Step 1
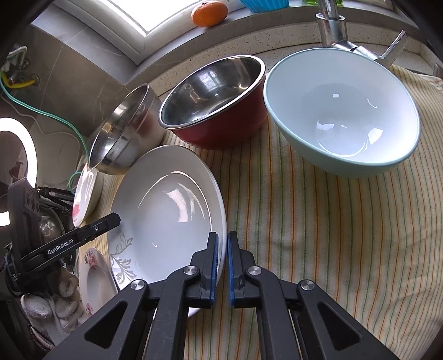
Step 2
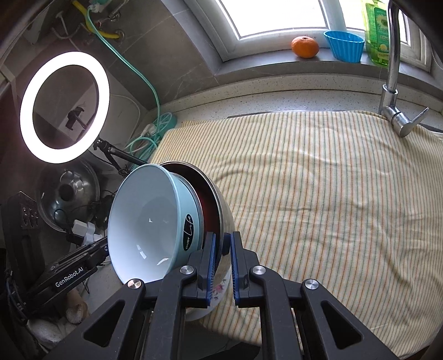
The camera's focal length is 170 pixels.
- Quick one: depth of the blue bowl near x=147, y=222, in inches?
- 6.3 inches
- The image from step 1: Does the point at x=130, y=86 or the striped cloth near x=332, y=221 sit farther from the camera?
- the point at x=130, y=86
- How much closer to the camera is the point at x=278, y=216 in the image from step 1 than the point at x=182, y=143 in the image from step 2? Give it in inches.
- 11.3 inches
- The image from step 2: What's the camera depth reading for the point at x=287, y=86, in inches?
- 15.0 inches
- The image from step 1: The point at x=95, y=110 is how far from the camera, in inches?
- 15.5 inches
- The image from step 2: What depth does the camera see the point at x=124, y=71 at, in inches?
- 16.6 inches
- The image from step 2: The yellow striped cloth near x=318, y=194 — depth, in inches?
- 8.8 inches
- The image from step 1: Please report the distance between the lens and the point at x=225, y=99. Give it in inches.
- 7.1 inches
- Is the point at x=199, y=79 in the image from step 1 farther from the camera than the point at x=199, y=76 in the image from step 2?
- no
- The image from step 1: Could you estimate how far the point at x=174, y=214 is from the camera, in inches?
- 6.9 inches
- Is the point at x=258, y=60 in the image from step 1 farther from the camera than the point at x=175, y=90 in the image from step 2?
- no
